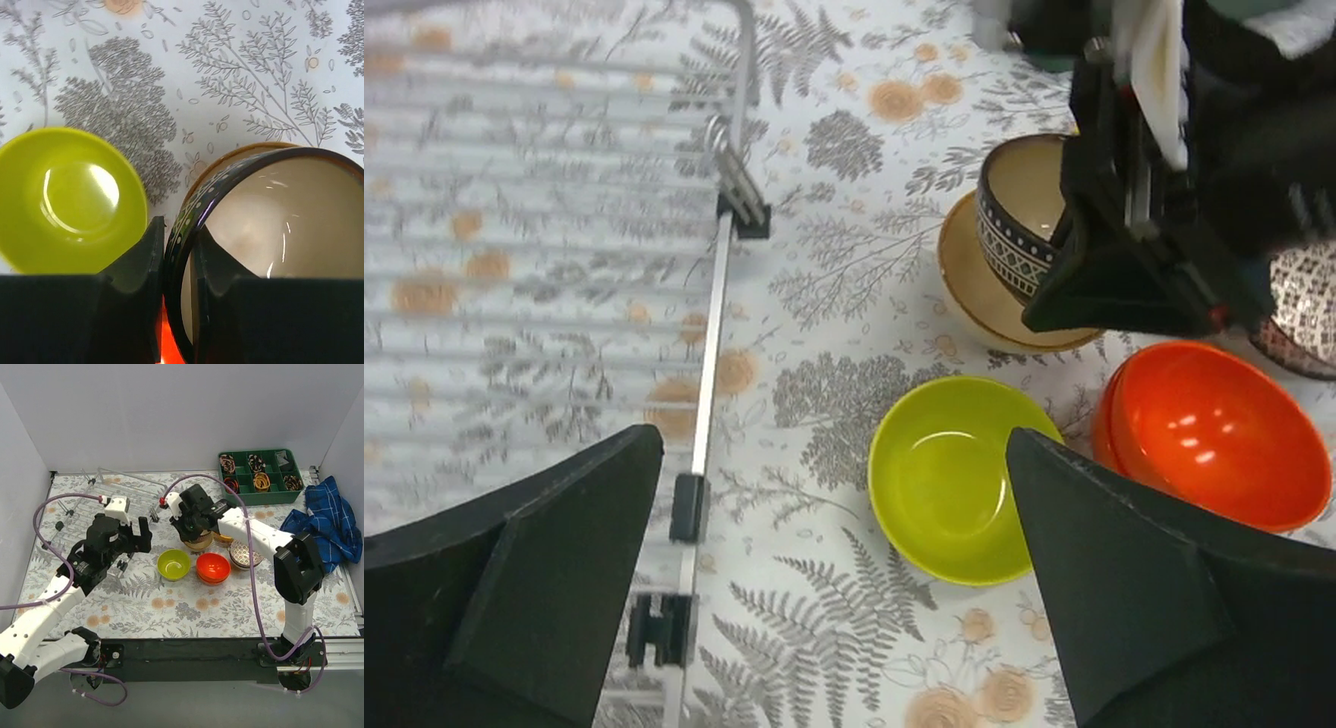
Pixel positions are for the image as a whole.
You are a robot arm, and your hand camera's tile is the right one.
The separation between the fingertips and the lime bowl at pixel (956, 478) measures 9.0 in.
